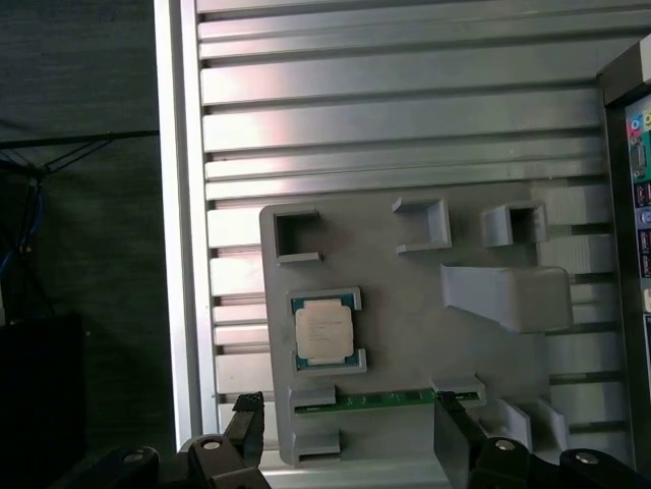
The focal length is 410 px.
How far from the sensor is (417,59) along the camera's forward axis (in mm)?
332

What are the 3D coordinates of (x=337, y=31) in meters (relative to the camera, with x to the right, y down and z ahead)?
(0.011, -0.182, 0.335)

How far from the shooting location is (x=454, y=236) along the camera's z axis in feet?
1.054

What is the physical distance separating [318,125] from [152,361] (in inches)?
41.58

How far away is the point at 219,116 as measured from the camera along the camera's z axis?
337 mm

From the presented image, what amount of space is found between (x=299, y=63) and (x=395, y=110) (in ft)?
0.291

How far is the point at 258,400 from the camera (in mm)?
138

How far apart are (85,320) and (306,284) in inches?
43.64

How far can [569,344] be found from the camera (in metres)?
0.321

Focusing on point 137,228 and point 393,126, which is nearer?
point 393,126

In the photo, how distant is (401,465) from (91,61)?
1400 millimetres

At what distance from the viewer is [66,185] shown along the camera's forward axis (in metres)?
1.202

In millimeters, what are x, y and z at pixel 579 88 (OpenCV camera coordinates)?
(210, -131, 327)

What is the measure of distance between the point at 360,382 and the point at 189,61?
11.81 inches

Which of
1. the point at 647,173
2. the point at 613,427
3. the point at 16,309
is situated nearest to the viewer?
the point at 647,173

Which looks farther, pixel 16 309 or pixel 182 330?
pixel 16 309

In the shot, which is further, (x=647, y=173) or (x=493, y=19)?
(x=493, y=19)

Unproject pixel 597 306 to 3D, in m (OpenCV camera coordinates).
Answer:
(0.221, 0.046, 0.322)

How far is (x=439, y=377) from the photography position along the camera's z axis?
0.318 metres

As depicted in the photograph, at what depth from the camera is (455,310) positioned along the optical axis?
31.9 cm

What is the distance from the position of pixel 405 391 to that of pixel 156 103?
1.191 m

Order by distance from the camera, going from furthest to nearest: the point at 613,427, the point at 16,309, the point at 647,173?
1. the point at 16,309
2. the point at 613,427
3. the point at 647,173

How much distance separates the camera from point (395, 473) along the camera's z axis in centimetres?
32.0
